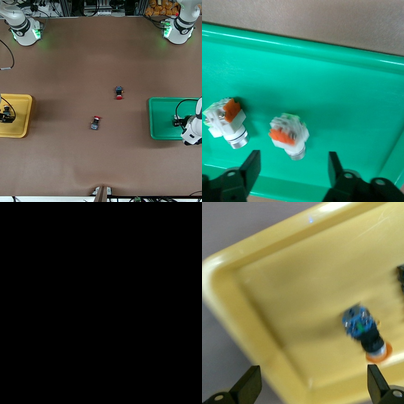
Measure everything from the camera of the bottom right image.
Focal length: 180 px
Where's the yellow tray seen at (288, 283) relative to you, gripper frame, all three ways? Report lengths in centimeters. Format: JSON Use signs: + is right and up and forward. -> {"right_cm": -3.5, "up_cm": 7.6, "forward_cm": 6.7}
